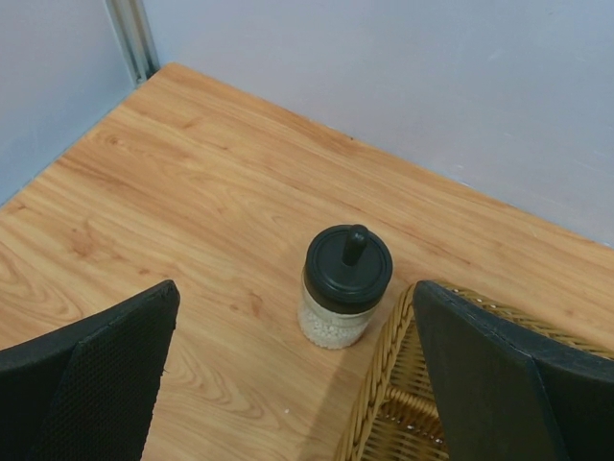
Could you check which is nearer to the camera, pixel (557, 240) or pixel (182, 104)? pixel (557, 240)
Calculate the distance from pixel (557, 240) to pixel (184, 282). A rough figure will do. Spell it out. thirty-nine centimetres
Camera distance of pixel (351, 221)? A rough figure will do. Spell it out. forty-four centimetres
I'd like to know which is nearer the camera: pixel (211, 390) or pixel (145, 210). pixel (211, 390)
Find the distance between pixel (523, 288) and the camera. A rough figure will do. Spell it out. forty-one centimetres
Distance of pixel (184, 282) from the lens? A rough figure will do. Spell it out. thirty-nine centimetres
